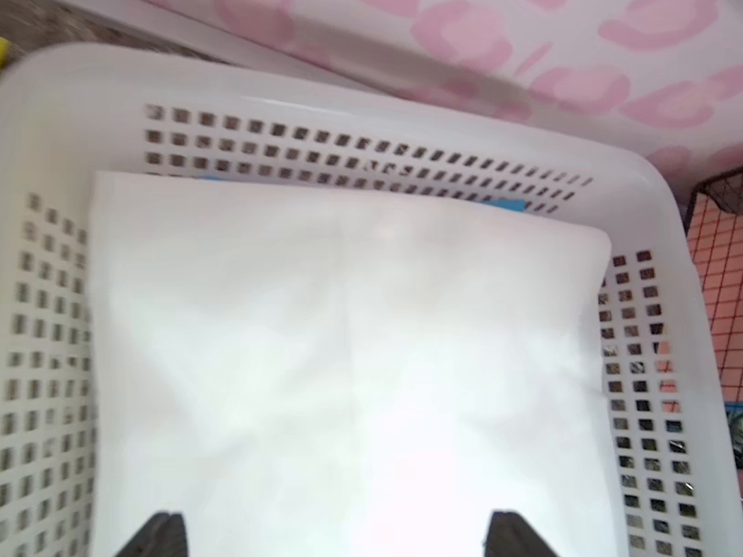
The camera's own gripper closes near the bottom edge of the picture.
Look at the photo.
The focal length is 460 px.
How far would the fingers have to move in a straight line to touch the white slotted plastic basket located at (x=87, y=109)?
Looks like 6.1 inches.

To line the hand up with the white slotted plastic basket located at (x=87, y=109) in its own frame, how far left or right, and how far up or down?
It's 3.5 inches left and 2.5 inches up.

